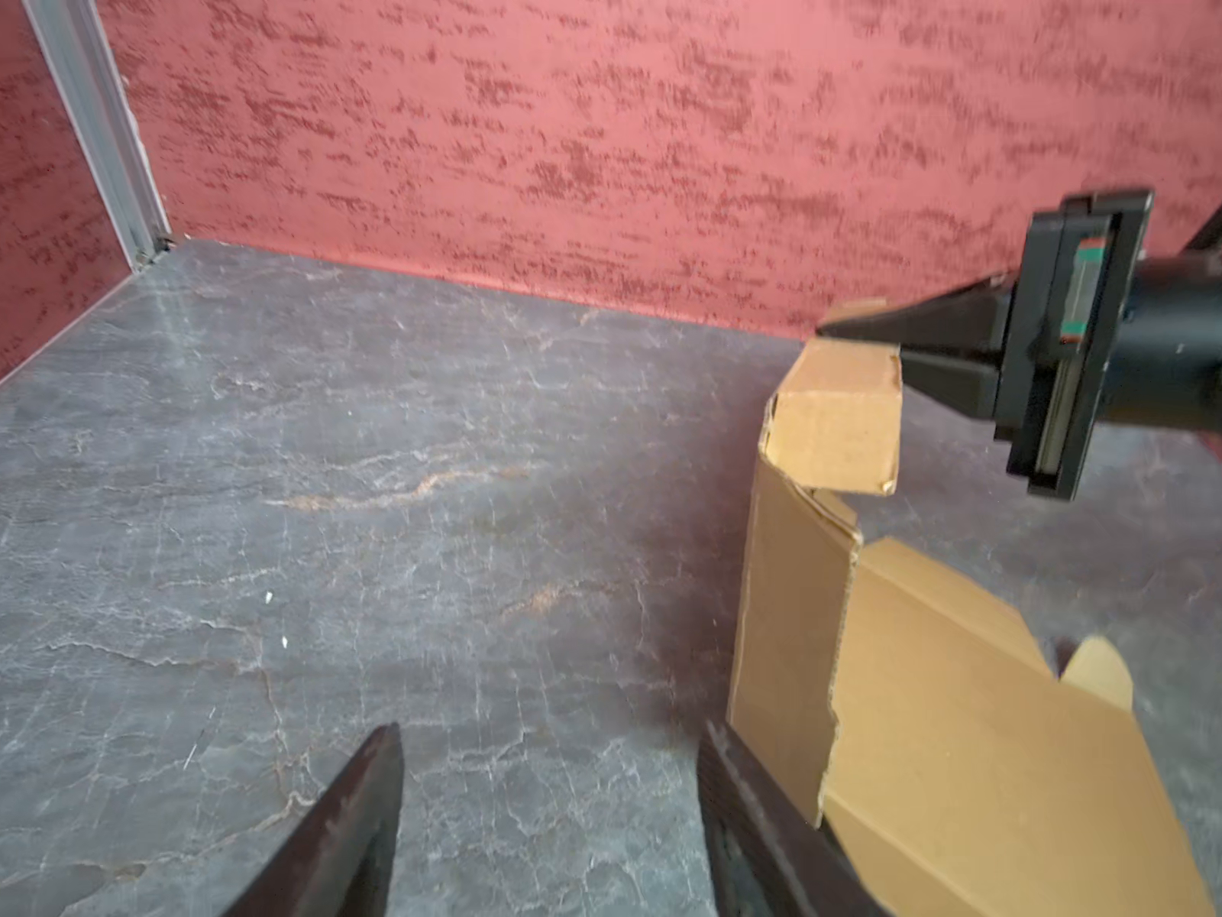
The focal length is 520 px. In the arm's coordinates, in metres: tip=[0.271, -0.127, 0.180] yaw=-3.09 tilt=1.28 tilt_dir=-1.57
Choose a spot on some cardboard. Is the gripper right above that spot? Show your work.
Cardboard: pixel (975, 772)
Going straight down, the gripper lands at: (475, 913)
Gap right in the image ≈ 0.243 m
Gap up in the image ≈ 0.049 m
Image right, in the arm's axes = (cos(yaw), sin(yaw)) = (cos(-3.09), sin(-3.09)) = (-0.999, -0.052)
Image up, in the arm's axes = (-sin(yaw), cos(yaw)) = (0.052, -0.999)
Move = gap right × image right + gap up × image up = 0.243 × (-0.999, -0.052) + 0.049 × (0.052, -0.999) = (-0.240, -0.062) m
Target = tip + move = (0.271, -0.127) + (-0.240, -0.062) = (0.031, -0.189) m
Distance to move = √((-0.240)² + (-0.062)²) = 0.248 m
Lined up (within 0.02 m)? 0.248 ≥ 0.02, so no
